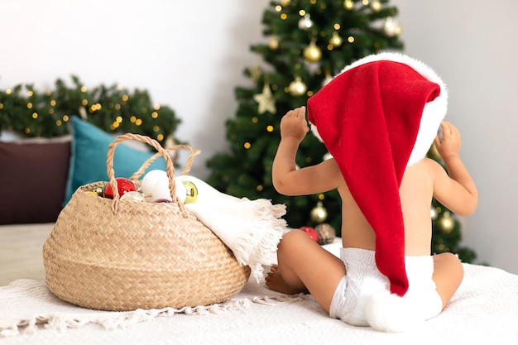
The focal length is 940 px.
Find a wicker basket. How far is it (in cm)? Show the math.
Position in the image: (137, 251)
Opposite edges: (50, 236), (248, 269)
Span in pixels = √((248 - 50)² + (269 - 236)²) = 201 px
Physical span ≈ 34.5 cm
Distance from the camera = focal length · physical span / span in pixels = 940 · 34.5 / 201 = 161.3 cm
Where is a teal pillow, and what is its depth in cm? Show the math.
Position in the image: (97, 155)
Opposite edges: (70, 156), (165, 160)
Span in pixels = √((165 - 70)² + (160 - 156)²) = 95 px
Physical span ≈ 26.5 cm
Distance from the camera = focal length · physical span / span in pixels = 940 · 26.5 / 95 = 262.2 cm
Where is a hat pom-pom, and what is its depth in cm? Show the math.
Position in the image: (390, 313)
Opposite edges: (366, 304), (418, 322)
Span in pixels = √((418 - 366)² + (322 - 304)²) = 55 px
Physical span ≈ 9.0 cm
Distance from the camera = focal length · physical span / span in pixels = 940 · 9.0 / 55 = 153.8 cm
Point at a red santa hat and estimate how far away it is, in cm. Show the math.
Position in the image: (381, 141)
Opposite edges: (377, 55), (390, 291)
Span in pixels = √((390 - 377)² + (291 - 55)²) = 236 px
Physical span ≈ 40.4 cm
Distance from the camera = focal length · physical span / span in pixels = 940 · 40.4 / 236 = 160.9 cm
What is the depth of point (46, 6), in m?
2.879
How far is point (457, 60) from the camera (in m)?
2.908
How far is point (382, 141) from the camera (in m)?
1.592
